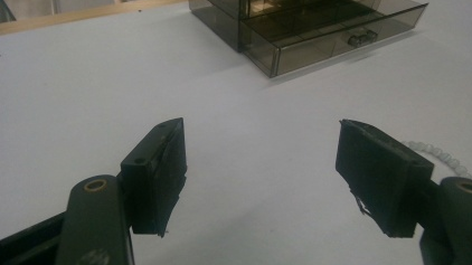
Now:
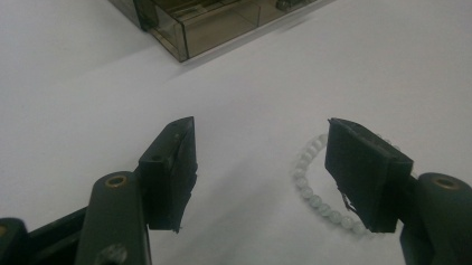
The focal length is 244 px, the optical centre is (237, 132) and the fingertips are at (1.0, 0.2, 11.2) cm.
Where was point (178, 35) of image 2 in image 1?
[274, 56]
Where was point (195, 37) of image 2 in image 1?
[282, 60]
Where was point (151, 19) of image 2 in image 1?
[247, 44]
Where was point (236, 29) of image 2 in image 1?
[312, 57]
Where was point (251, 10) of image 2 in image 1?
[326, 44]
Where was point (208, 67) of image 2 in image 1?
[290, 84]
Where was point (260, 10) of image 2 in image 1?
[335, 44]
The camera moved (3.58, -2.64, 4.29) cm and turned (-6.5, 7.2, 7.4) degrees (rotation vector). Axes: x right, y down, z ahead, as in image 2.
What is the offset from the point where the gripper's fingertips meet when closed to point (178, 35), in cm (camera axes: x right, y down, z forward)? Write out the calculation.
In image 1: (274, 56)
Lens distortion: small
With the camera's turn undone = (274, 56) rotated by (6.5, -7.2, -7.4) degrees = (232, 23)
Disparity in x = 232 - 178 = 54 px
Pixels from centre = 232 - 237 = -5 px
Depth = (focal length * move right - pixels from centre * move ahead) / disparity = (244 * 3.58 - (-5) * 4.29) / 54 = (873.52 - (-21.45)) / 54 = 894.97 / 54 = 16.6 cm
Right of the camera = (x - centre x) * depth / focal length = (178 - 237) * 16.6 / 244 = -4.0 cm
Down from the camera = (y - centre y) * depth / focal length = (35 - 132) * 16.6 / 244 = -6.6 cm
From the fingertips = (right, down, depth) - fingertips = (-4.0, -6.6, 16.6) - (1.0, 0.2, 11.2) = (-5.0, -6.8, 5.4) cm
Is that point where the fingertips would close? no
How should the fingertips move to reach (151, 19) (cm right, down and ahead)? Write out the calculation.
In image 1: (247, 44)
Lens distortion: small
With the camera's turn undone = (247, 44) rotated by (6.5, -7.2, -7.4) degrees = (202, 12)
Disparity in x = 202 - 151 = 51 px
Pixels from centre = 202 - 237 = -35 px
Depth = (focal length * move right - pixels from centre * move ahead) / disparity = (244 * 3.58 - (-35) * 4.29) / 51 = (873.52 - (-150.15)) / 51 = 1023.67 / 51 = 20.1 cm
Right of the camera = (x - centre x) * depth / focal length = (151 - 237) * 20.1 / 244 = -7.1 cm
Down from the camera = (y - centre y) * depth / focal length = (19 - 132) * 20.1 / 244 = -9.3 cm
From the fingertips = (right, down, depth) - fingertips = (-7.1, -9.3, 20.1) - (1.0, 0.2, 11.2) = (-8.1, -9.5, 8.9) cm
Is that point where the fingertips would close? no
